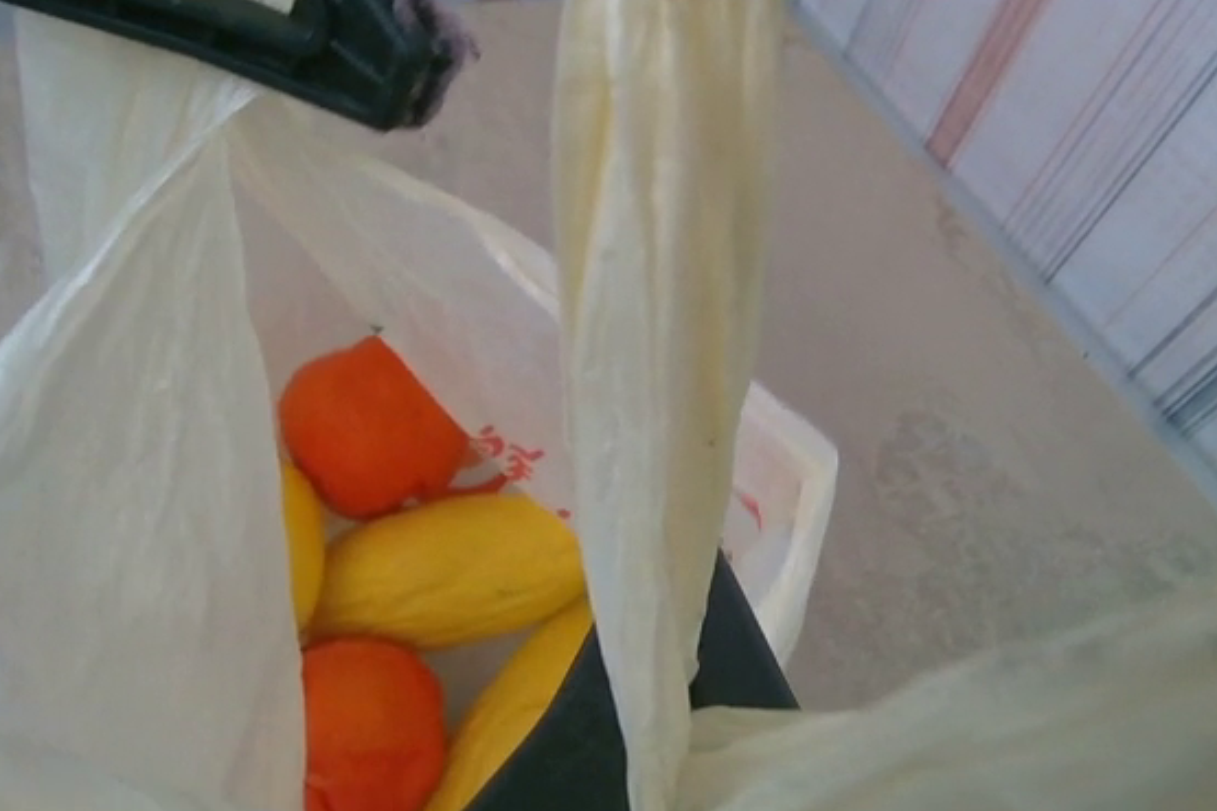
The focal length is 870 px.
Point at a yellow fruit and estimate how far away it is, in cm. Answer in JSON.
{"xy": [444, 573], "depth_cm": 35.4}
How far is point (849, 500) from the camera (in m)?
0.453
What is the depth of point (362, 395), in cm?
37.7
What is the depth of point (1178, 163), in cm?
52.3
